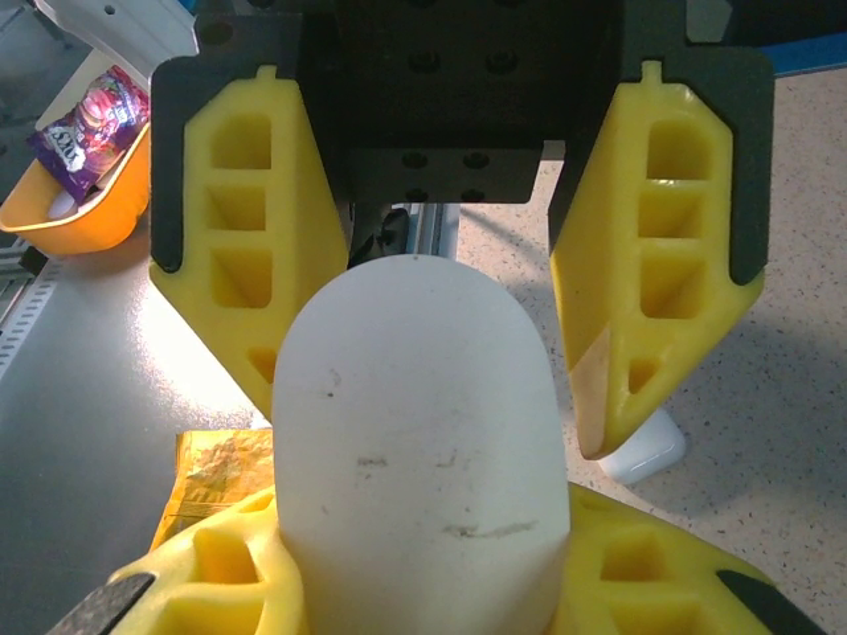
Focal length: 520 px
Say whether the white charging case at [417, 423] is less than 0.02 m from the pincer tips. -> no
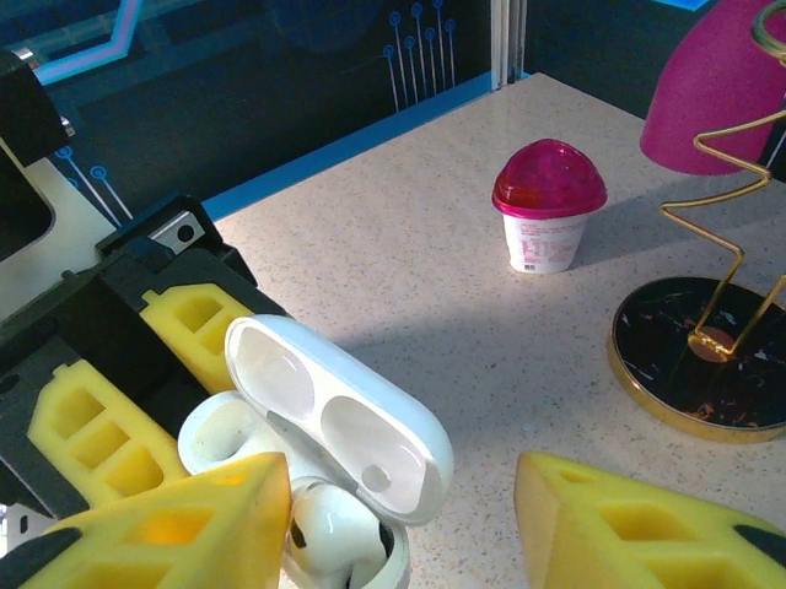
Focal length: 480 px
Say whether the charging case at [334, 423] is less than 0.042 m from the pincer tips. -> yes
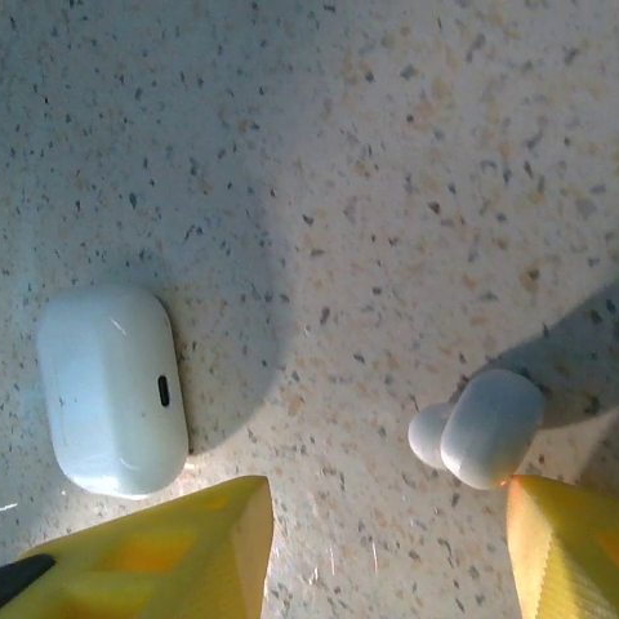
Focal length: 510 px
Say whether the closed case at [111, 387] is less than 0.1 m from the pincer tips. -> yes
